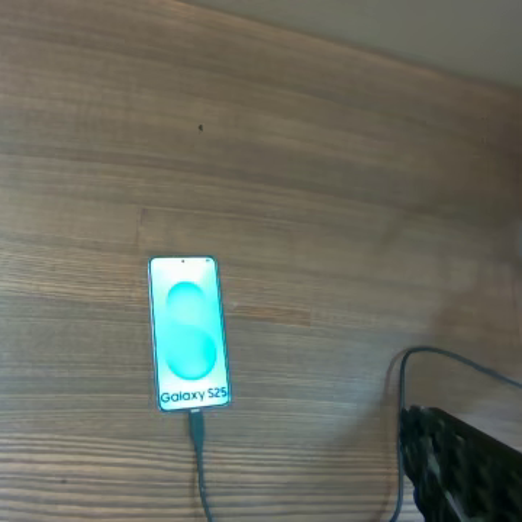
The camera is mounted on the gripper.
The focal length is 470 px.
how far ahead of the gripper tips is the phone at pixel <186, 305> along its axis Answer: 32.2cm
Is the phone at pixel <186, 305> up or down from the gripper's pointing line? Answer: down
